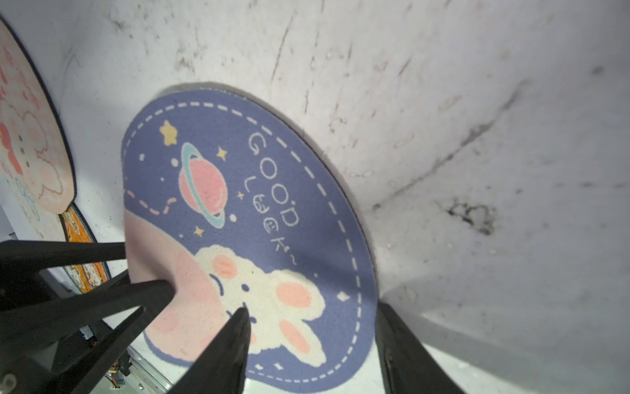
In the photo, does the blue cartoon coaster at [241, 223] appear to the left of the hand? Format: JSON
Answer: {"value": true}
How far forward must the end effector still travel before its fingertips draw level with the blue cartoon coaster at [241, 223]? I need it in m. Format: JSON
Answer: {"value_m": 0.032}
